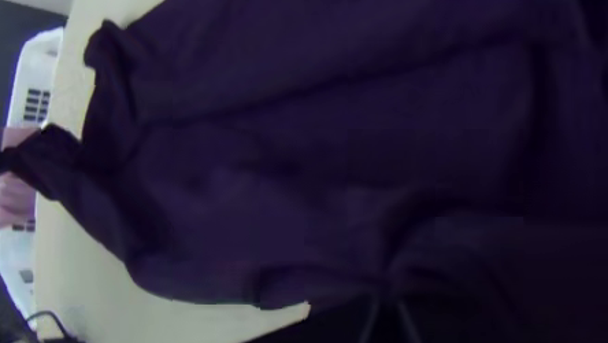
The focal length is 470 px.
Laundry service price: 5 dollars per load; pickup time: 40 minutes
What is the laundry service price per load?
5 dollars
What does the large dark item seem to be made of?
It seems to be made of soft fabric.
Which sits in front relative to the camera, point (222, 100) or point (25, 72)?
point (222, 100)
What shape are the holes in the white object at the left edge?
Small and roughly rectangular
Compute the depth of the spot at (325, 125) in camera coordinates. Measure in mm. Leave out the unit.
260
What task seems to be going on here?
Handling or folding laundry
